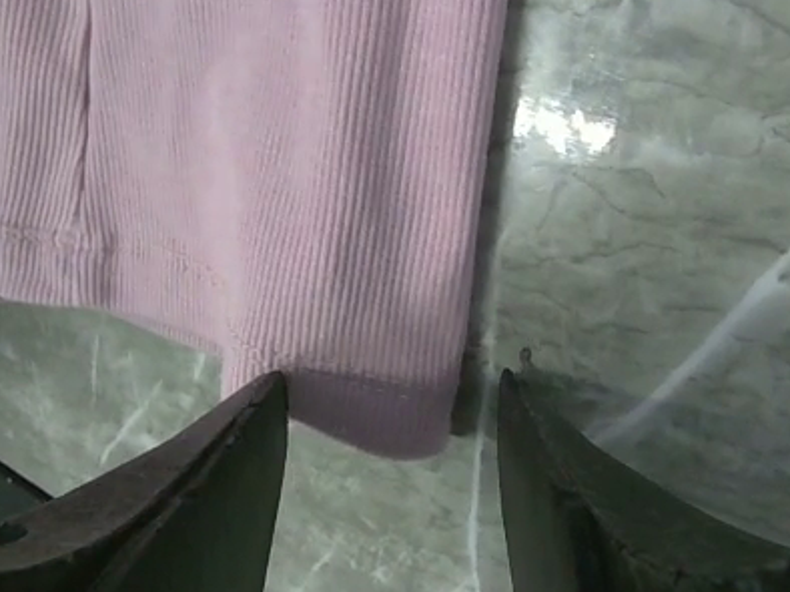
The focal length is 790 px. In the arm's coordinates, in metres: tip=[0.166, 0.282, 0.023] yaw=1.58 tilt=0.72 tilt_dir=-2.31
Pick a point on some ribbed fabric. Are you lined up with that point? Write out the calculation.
Ribbed fabric: at (193, 51)
Where the gripper would land if lowered vertically: (393, 393)
Offset right in the picture ≈ -0.048 m
Offset up in the picture ≈ 0.060 m
Picture right, in the arm's axes = (cos(yaw), sin(yaw)) = (cos(1.58), sin(1.58)) = (-0.009, 1.000)
Picture up, in the arm's axes = (-sin(yaw), cos(yaw)) = (-1.000, -0.009)
Move = offset right × picture right + offset up × picture up = -0.048 × (-0.009, 1.000) + 0.060 × (-1.000, -0.009) = (-0.060, -0.049) m
Goal = tip + move = (0.166, 0.282) + (-0.060, -0.049) = (0.106, 0.233) m
Distance to move = √((-0.060)² + (-0.049)²) = 0.077 m
Lined up (within 0.02 m)? 0.077 ≥ 0.02, so no
